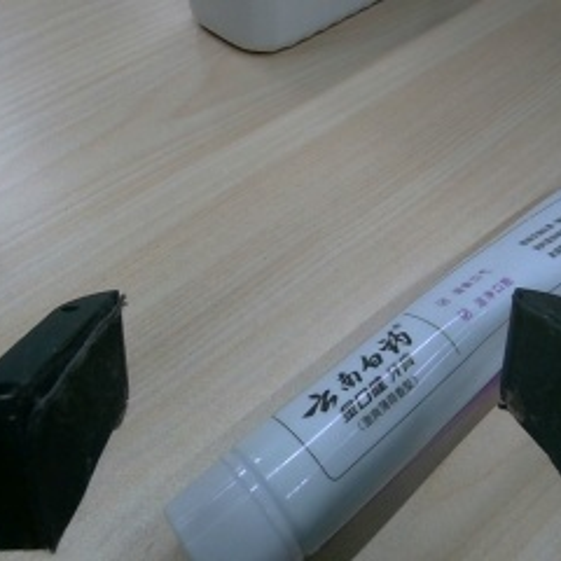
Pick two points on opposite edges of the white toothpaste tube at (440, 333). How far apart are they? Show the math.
Actual size: about 2.8 cm
Opposite edges: (414, 302), (485, 385)
Size in pixels = sqrt((485 - 414)^2 + (385 - 302)^2) = 109 px
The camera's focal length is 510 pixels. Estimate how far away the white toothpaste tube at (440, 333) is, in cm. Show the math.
Depth = focal length * actual size / size in pixels = 510 * 2.8 / 109 = 13.1 cm
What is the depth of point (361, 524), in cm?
12.5
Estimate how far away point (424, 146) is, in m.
0.21
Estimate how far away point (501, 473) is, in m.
0.13
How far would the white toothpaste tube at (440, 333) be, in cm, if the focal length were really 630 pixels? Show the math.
Depth = focal length * actual size / size in pixels = 630 * 2.8 / 109 = 16.2 cm
